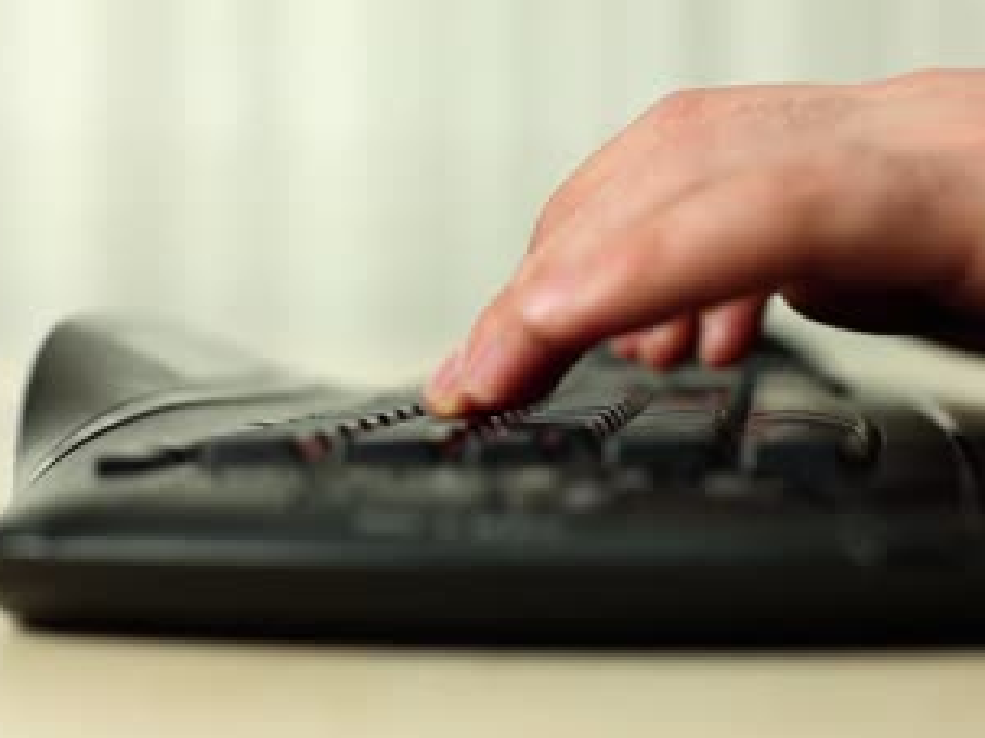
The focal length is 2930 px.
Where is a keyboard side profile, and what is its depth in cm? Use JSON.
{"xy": [586, 515], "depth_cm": 42.3}
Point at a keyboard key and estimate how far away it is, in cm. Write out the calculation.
Position in the image: (268, 450)
Endpoints: (199, 453), (336, 443)
Apparent span = sqrt((336 - 199)**2 + (453 - 443)**2) = 137 px
Actual span ~ 2.1 cm
Depth = focal length * actual span / apparent span = 2930 * 2.1 / 137 = 44.9 cm
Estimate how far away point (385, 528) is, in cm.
42.2
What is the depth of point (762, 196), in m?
0.487
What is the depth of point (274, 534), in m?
0.422
